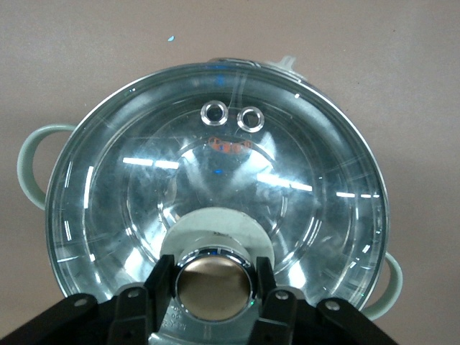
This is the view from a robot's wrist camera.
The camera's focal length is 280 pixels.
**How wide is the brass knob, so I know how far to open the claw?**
3.5 centimeters

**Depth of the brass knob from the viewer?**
13.6 centimeters

